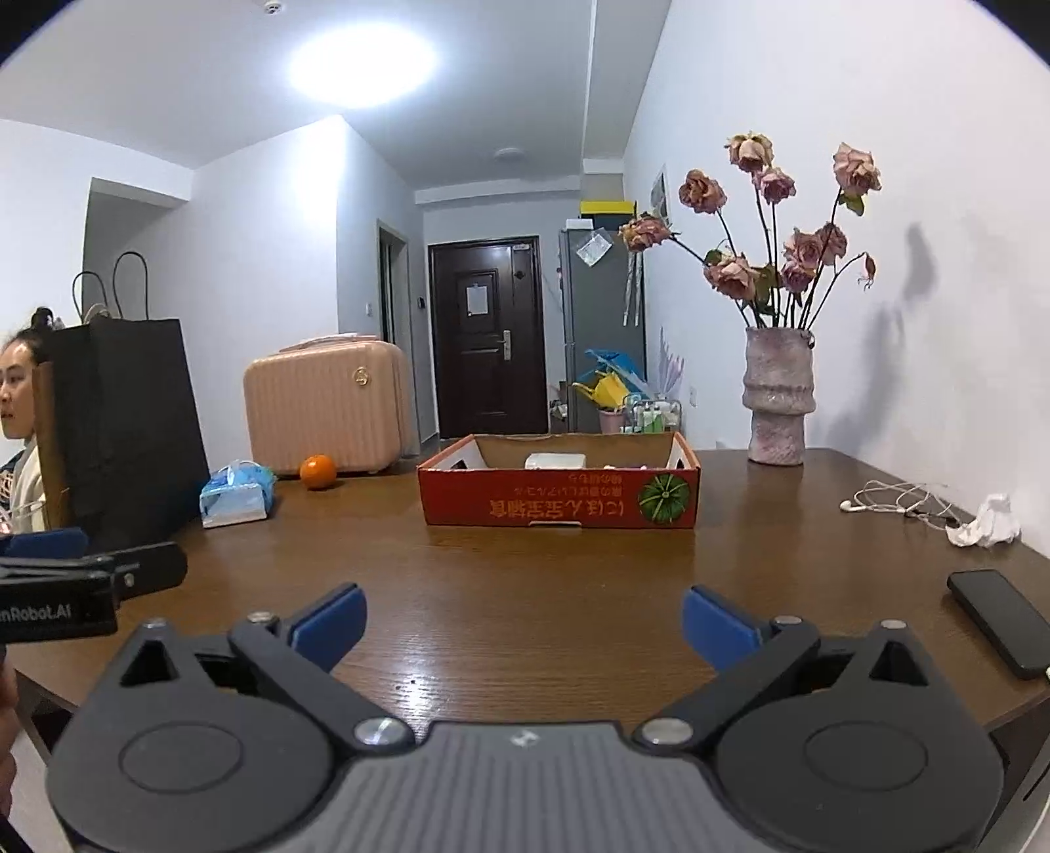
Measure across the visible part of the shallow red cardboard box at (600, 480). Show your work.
Real span ≈ 32.7 cm
Edge pixels: (419, 480), (699, 480)
Apparent span = 699 - 419 = 280 px
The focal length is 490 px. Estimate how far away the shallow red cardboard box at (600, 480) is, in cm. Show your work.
Distance = focal length × real span / apparent span = 490 × 32.7 / 280 = 57.2 cm
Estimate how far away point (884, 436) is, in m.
0.711
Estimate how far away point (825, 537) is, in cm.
47.8
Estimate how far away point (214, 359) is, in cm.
294.4
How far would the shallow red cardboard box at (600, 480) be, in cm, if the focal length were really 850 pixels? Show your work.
Distance = focal length × real span / apparent span = 850 × 32.7 / 280 = 99.3 cm
